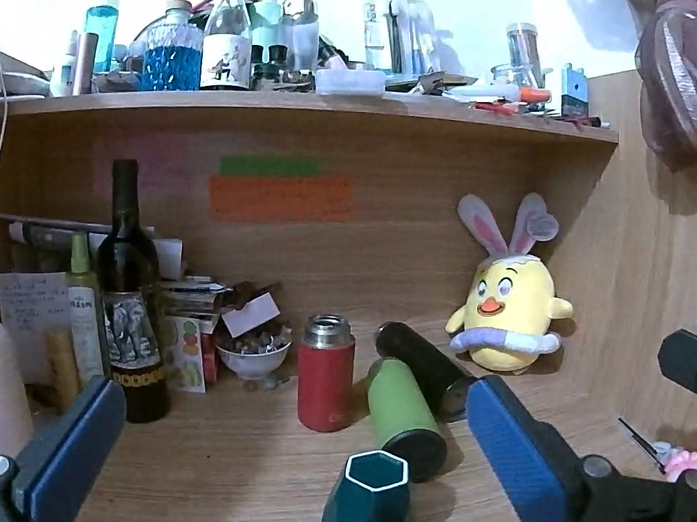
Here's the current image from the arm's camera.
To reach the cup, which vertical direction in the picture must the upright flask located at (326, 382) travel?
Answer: Down
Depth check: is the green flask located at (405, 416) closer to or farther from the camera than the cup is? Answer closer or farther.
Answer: Farther
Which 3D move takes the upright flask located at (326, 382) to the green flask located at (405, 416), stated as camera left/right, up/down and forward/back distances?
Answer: 7.1 cm to the right / 1.8 cm down / 6.0 cm back
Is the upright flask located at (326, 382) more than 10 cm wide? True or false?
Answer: False
